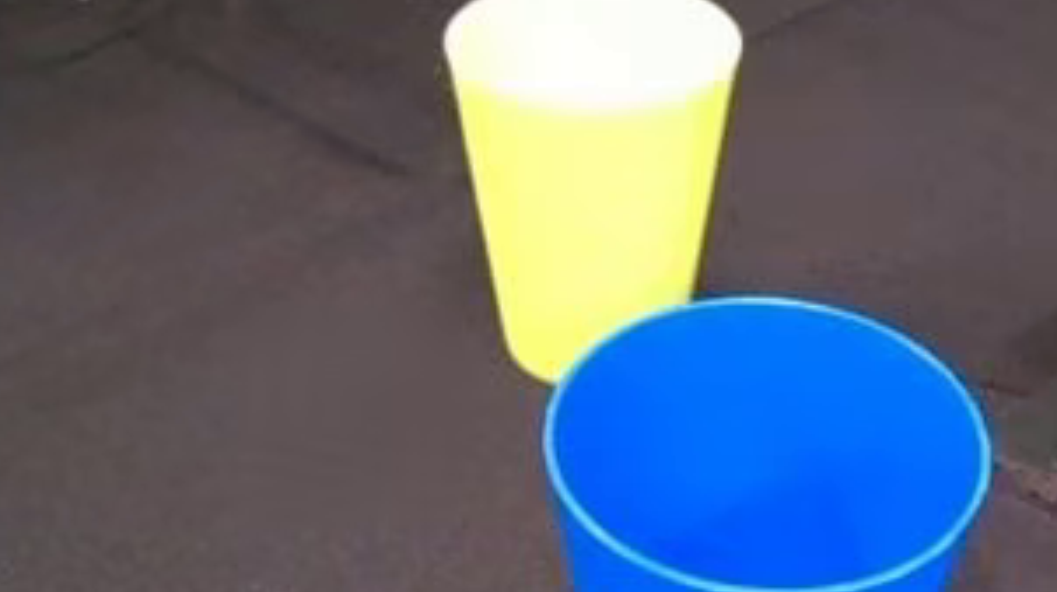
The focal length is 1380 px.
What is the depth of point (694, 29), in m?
0.31
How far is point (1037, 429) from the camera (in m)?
0.32
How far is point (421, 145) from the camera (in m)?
0.42
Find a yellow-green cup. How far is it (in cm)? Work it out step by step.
Location: (589, 166)
Opposite edges: (475, 195), (721, 144)
Span in the image = √((721 − 475)² + (195 − 144)²) = 251 px
Actual span ≈ 5.5 cm
Distance from the camera = focal length × actual span ÷ span in the image = 1380 × 5.5 ÷ 251 = 30.2 cm
